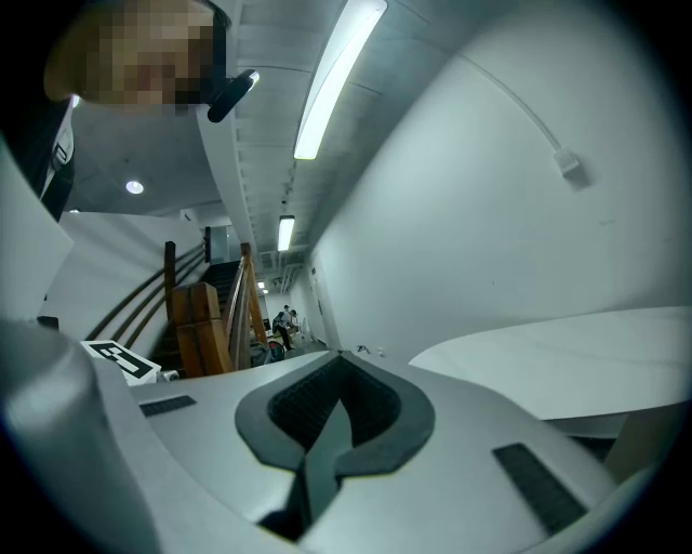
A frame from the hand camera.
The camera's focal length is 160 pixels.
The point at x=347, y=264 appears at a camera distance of 2.0m.
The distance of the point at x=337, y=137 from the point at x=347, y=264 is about 1.4m.
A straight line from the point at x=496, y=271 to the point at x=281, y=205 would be 2.5m long.
